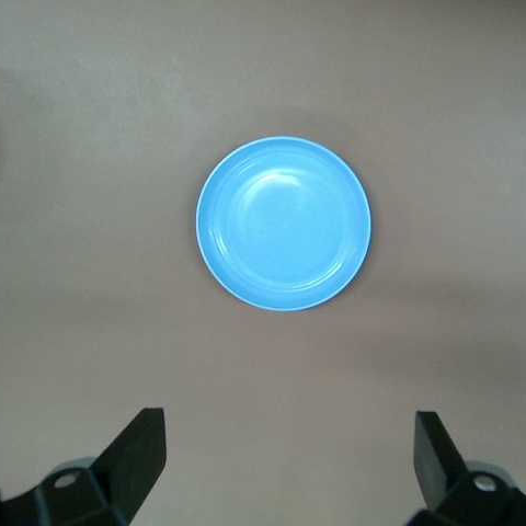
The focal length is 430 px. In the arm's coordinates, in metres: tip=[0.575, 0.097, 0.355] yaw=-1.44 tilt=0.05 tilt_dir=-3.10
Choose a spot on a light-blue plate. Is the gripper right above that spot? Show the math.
Light-blue plate: pixel (283, 210)
Where the gripper would land: (310, 265)
Gap right in the image ≈ -0.032 m
Gap up in the image ≈ 0.065 m
Image right, in the arm's axes = (cos(yaw), sin(yaw)) = (cos(-1.44), sin(-1.44)) = (0.130, -0.991)
Image up, in the arm's axes = (-sin(yaw), cos(yaw)) = (0.991, 0.130)
Move = gap right × image right + gap up × image up = -0.032 × (0.130, -0.991) + 0.065 × (0.991, 0.130) = (0.060, 0.040) m
Target = tip + move = (0.575, 0.097) + (0.060, 0.040) = (0.635, 0.137) m
Length of the move = √(0.060² + 0.040²) = 0.072 m
Lined up (within 0.02 m)? 0.072 ≥ 0.02, so no
